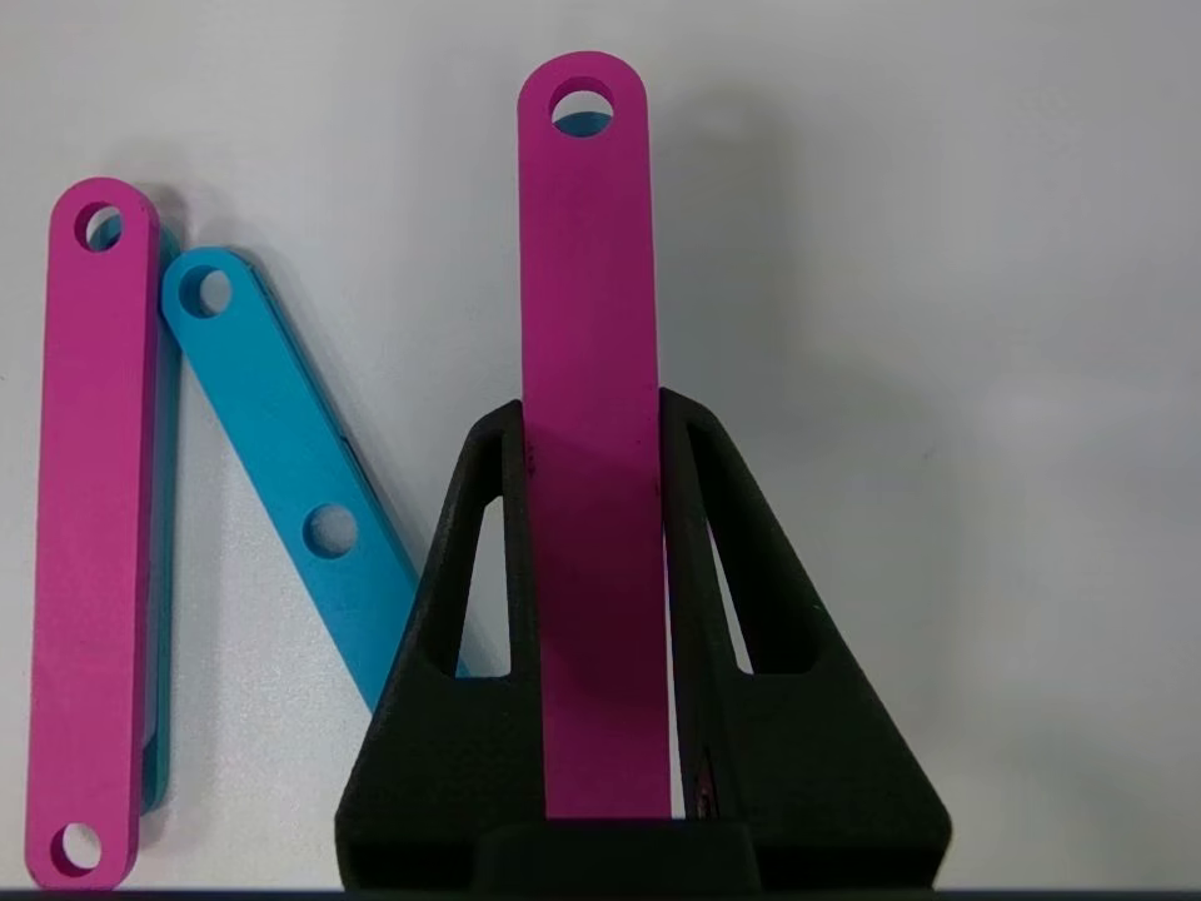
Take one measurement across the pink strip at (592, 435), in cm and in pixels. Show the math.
Physical size ~ 2.0 cm
Endpoints: (524, 438), (659, 433)
Apparent size = sqrt((659 - 524)**2 + (438 - 433)**2) = 135 px
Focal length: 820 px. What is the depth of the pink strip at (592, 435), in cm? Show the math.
Distance = focal length * physical size / apparent size = 820 * 2.0 / 135 = 12.1 cm
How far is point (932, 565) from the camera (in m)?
0.148
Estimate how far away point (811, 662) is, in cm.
8.6
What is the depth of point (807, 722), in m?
0.078
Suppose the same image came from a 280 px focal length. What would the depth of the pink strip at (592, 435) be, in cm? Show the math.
Distance = focal length * physical size / apparent size = 280 * 2.0 / 135 = 4.1 cm
